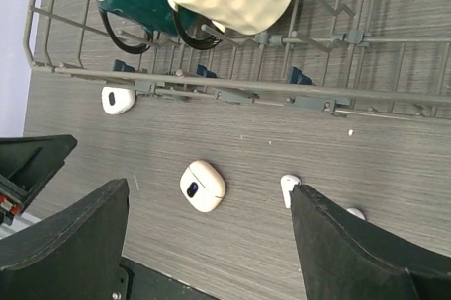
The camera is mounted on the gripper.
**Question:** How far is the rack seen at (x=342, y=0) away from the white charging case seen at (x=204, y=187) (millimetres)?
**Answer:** Best guess: 223 mm.

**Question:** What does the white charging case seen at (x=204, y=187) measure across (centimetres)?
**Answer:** Approximately 5.1 cm.

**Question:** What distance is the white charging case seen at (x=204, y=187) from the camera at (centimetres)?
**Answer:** 40.2 cm.

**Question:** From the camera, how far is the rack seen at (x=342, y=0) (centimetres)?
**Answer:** Roughly 35.0 cm from the viewpoint.

